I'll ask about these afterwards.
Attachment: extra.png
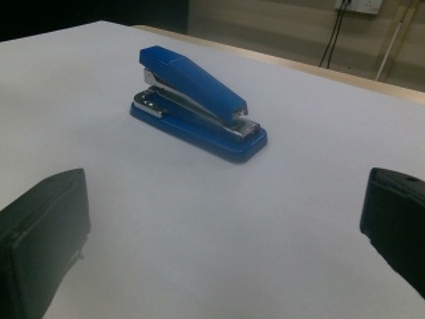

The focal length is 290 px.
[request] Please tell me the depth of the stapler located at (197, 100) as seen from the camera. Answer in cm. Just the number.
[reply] 24.2
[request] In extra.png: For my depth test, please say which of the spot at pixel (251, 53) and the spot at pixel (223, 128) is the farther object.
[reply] spot at pixel (251, 53)
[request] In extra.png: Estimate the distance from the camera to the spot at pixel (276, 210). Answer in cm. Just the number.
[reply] 19.2
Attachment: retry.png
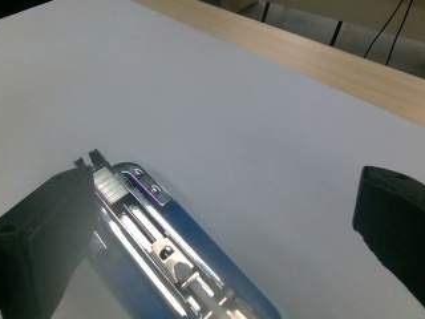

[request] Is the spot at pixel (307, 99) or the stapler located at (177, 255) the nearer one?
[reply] stapler located at (177, 255)
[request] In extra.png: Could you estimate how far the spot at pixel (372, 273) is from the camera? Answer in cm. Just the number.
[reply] 16.0
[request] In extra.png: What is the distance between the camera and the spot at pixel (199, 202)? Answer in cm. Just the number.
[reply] 19.3
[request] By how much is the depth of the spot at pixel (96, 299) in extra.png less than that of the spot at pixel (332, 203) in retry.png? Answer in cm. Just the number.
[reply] 4.2
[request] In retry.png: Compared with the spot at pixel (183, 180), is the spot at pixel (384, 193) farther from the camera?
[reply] No
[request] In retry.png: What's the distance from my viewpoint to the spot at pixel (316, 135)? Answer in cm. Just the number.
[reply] 21.8
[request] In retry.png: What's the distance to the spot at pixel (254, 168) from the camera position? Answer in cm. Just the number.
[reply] 19.9
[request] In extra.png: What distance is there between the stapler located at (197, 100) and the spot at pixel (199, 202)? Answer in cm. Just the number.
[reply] 9.2
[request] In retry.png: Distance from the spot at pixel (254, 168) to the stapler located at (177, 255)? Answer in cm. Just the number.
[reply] 9.1
